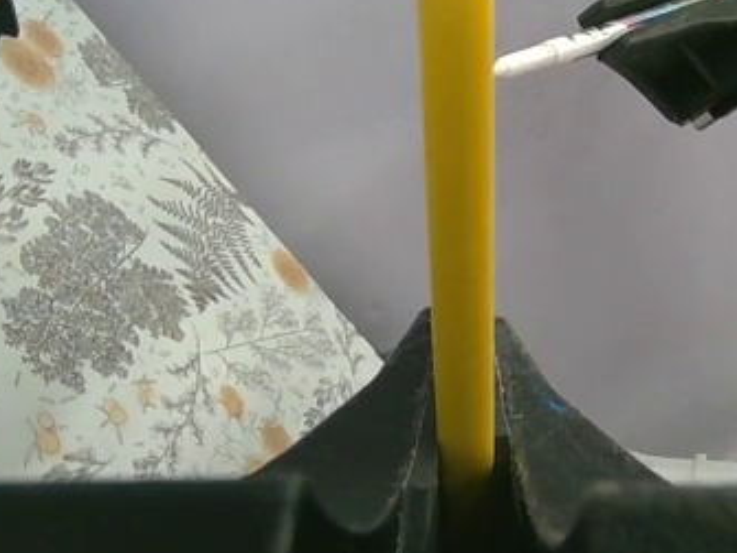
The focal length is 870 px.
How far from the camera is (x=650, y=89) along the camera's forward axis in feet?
1.10

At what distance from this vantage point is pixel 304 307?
680 millimetres

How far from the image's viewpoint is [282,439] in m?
0.56

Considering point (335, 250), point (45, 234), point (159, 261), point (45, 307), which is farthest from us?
point (335, 250)

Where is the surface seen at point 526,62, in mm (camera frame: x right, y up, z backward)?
(54, 73, -288)

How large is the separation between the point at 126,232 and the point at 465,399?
1.610ft

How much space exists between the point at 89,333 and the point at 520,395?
40.5 centimetres

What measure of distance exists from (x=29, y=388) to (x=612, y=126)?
469 mm

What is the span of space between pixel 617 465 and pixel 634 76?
0.883ft

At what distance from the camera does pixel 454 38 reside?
6.8cm

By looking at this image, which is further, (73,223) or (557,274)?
(557,274)

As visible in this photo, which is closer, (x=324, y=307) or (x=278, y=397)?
(x=278, y=397)

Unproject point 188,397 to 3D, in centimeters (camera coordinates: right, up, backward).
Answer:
(-10.0, -6.8, -50.9)

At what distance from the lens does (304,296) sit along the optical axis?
0.69 meters

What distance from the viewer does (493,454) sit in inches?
3.59

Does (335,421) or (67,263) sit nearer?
(335,421)

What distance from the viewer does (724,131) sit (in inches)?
26.28

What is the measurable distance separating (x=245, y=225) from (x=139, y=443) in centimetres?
25.1

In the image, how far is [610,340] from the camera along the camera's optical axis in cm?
76.1

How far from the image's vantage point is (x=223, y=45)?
0.69 meters

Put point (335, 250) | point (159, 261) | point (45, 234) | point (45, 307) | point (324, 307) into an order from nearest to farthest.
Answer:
point (45, 307), point (45, 234), point (159, 261), point (324, 307), point (335, 250)

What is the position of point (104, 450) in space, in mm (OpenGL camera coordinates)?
(-125, -82, -436)

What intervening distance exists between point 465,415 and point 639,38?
251 mm
